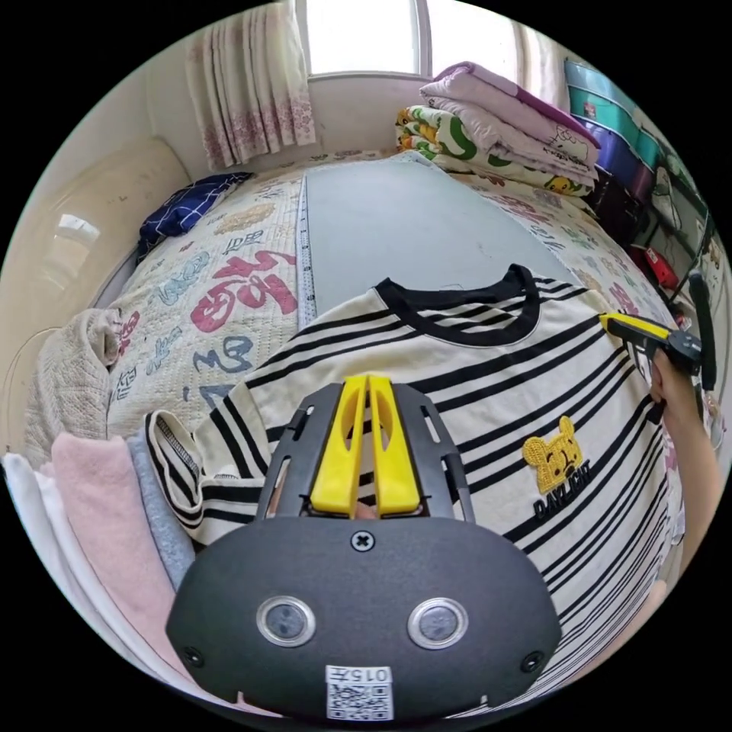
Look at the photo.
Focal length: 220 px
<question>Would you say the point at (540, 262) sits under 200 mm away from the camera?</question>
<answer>no</answer>
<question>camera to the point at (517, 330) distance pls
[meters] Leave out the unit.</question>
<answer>0.208</answer>
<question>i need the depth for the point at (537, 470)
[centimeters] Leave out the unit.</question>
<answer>14.5</answer>
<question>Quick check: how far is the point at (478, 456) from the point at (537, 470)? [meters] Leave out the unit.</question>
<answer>0.064</answer>
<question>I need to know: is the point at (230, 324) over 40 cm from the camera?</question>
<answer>no</answer>
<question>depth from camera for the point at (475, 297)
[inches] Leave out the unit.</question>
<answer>9.1</answer>
